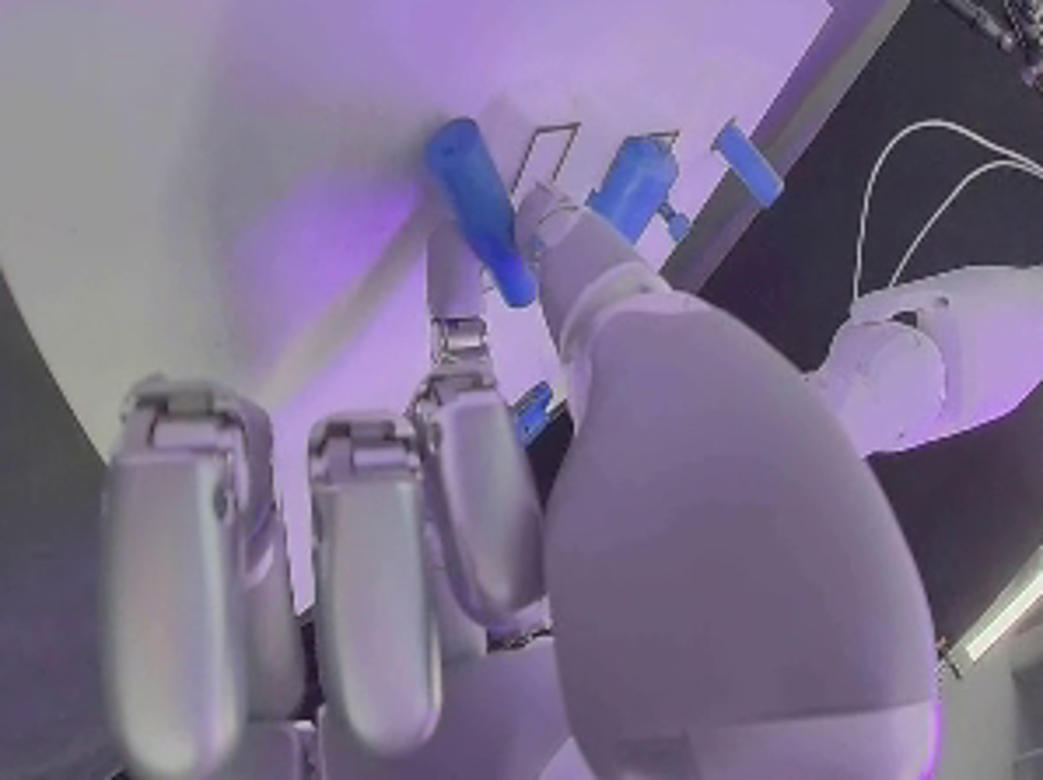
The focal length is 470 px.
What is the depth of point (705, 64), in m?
0.18
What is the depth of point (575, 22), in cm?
11.1
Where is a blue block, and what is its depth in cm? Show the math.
Location: (638, 183)
Opposite edges: (610, 170), (664, 203)
Apparent size = sqrt((664 - 610)^2 + (203 - 170)^2) = 63 px
Physical size: about 2.0 cm
Distance = focal length * physical size / apparent size = 470 * 2.0 / 63 = 14.9 cm
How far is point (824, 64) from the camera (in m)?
0.36
